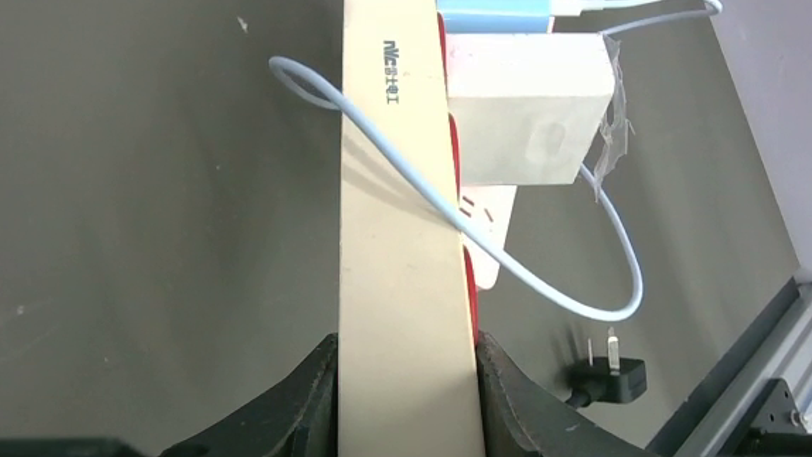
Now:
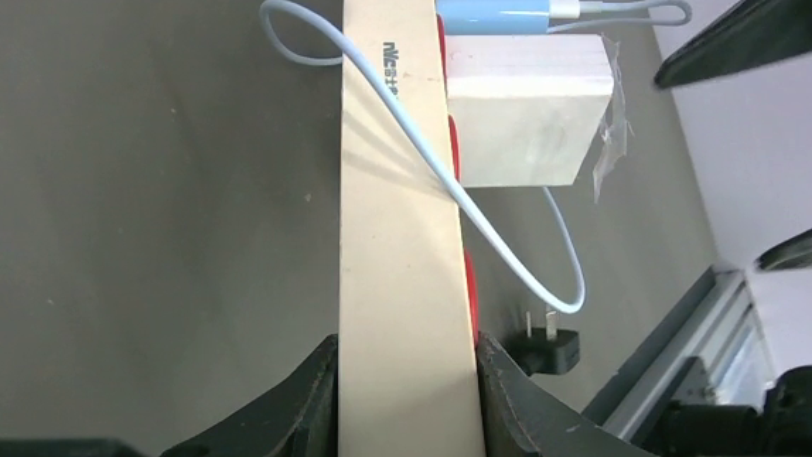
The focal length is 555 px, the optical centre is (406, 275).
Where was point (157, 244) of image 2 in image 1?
[205, 296]
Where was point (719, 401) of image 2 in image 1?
[807, 427]
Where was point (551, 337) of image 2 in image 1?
[613, 366]
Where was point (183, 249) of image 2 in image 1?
[230, 300]
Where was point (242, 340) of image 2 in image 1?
hidden
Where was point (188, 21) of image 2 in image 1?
[230, 77]
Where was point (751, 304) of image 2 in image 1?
out of view
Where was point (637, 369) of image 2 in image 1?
[711, 394]
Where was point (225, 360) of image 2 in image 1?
hidden
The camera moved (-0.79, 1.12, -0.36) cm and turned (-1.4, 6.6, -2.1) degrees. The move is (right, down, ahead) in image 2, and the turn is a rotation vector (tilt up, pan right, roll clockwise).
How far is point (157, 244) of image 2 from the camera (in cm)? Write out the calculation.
In image 1: (205, 296)
Lens distortion: small
With the camera's turn undone = (205, 296) rotated by (1.4, -6.6, 2.1) degrees = (129, 274)
Disparity in y = 274 − 244 = 30 px
Pixels from centre = 274 − 275 = -1 px
Depth = (focal length × move down − pixels from centre × move ahead) ÷ disparity = (555 × 1.12 − (-1) × (-0.36)) ÷ 30 = (621.6 − 0.36) ÷ 30 = 621.24 ÷ 30 = 20.7 cm
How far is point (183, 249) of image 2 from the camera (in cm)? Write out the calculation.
In image 1: (230, 300)
Lens distortion: small
With the camera's turn undone = (230, 300) rotated by (1.4, -6.6, 2.1) degrees = (156, 279)
Disparity in y = 279 − 249 = 30 px
Pixels from centre = 279 − 275 = 4 px
Depth = (focal length × move down − pixels from centre × move ahead) ÷ disparity = (555 × 1.12 − 4 × (-0.36)) ÷ 30 = (621.6 − (-1.44)) ÷ 30 = 623.04 ÷ 30 = 20.8 cm
